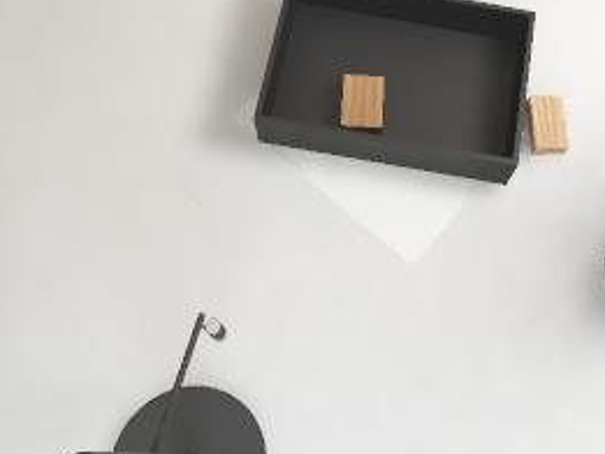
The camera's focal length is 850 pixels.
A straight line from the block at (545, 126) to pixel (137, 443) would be 56.6 centimeters long.
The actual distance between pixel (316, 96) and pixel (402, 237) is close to 20.3 centimeters.
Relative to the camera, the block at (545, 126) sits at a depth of 99.0 centimeters.
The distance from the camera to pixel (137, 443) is 93.6 centimeters.
